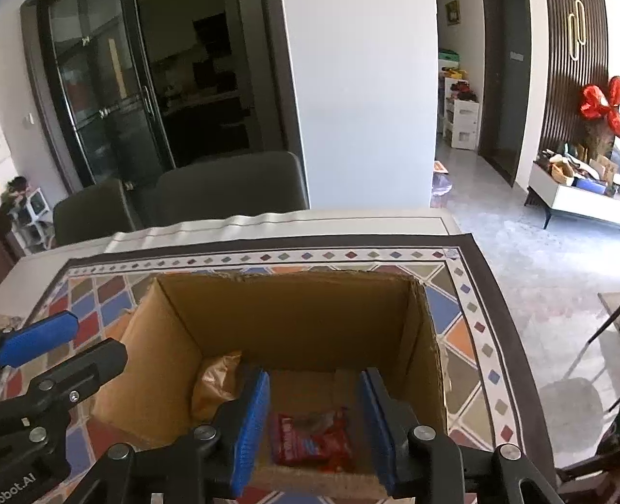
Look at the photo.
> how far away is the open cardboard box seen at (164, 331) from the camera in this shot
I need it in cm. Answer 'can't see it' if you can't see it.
25.3 cm.
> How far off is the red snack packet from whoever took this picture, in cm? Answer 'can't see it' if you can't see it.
23.7 cm.
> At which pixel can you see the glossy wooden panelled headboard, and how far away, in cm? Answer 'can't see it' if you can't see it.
can't see it
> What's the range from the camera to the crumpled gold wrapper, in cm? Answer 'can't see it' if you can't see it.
26.5 cm.
